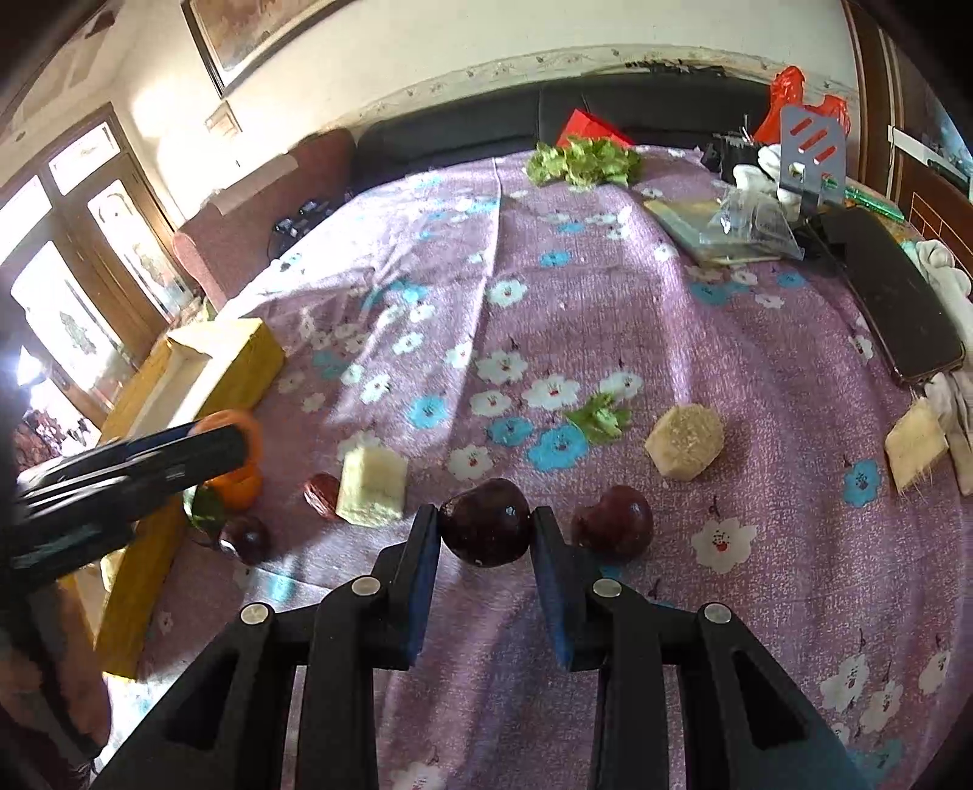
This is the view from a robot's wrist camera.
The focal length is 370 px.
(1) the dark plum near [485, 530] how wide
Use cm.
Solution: 2.7
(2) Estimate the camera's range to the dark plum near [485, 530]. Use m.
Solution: 0.105
